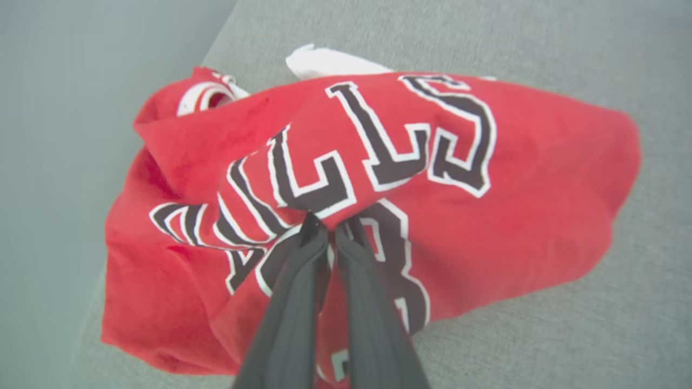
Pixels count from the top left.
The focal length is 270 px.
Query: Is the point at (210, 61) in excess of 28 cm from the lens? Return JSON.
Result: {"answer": false}
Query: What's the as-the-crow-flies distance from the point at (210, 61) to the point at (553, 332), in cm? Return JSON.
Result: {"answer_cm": 29.0}
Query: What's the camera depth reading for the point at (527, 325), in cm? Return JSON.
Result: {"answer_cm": 14.3}
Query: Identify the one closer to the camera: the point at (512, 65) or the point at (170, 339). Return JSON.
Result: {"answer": "point at (170, 339)"}
